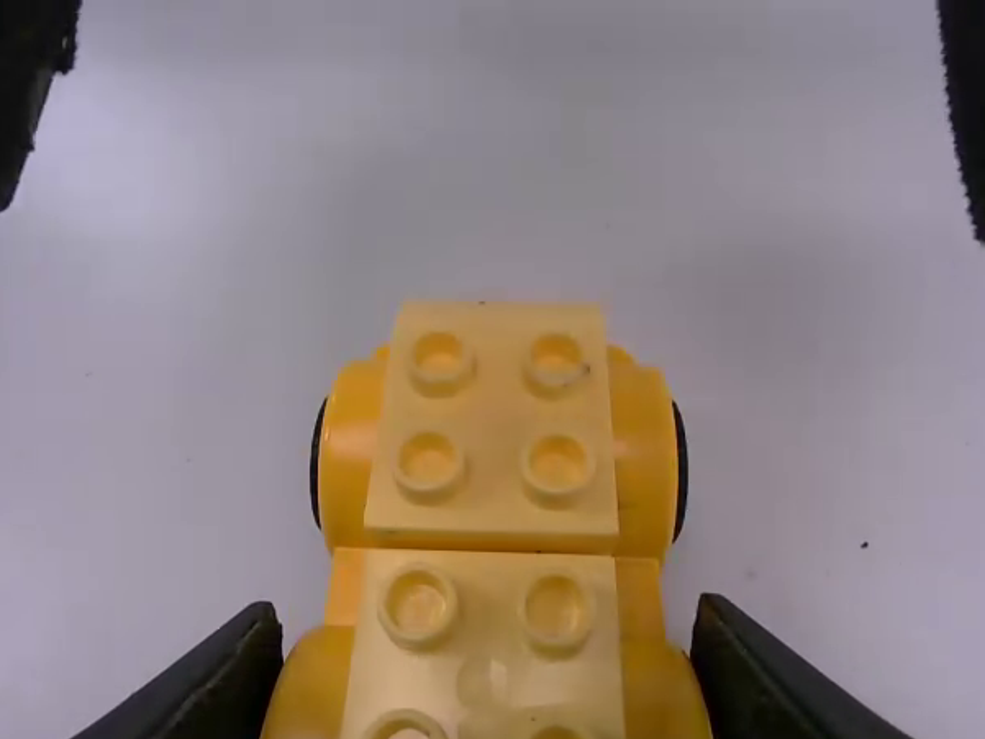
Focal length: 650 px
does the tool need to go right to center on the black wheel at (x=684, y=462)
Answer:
Yes.
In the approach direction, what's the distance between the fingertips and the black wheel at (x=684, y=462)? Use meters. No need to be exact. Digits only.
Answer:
0.02
